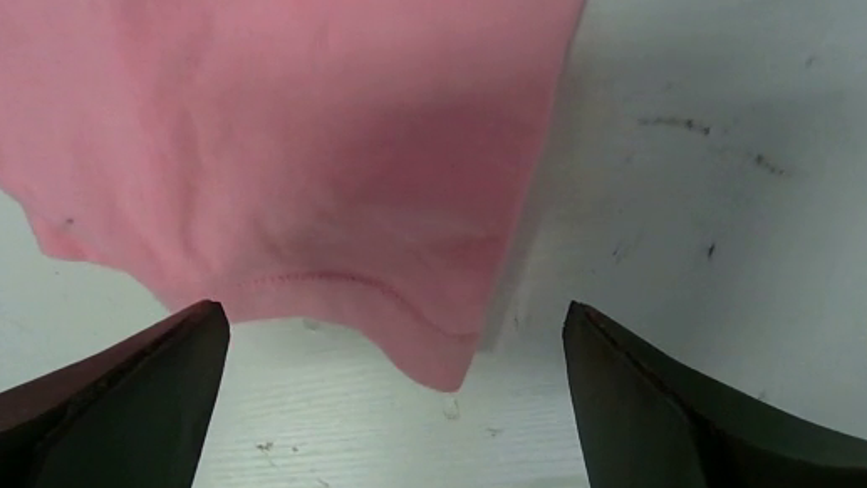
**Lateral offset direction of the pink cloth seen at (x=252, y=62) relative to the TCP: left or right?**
Left

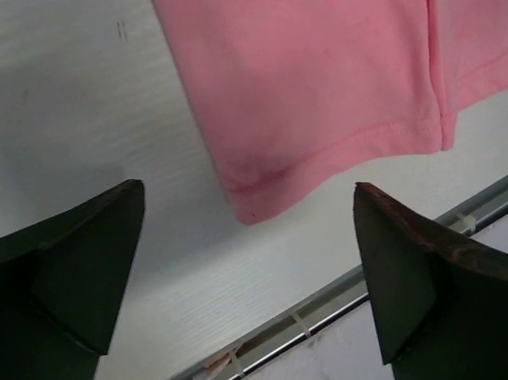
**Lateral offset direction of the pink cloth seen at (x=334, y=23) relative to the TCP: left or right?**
Right

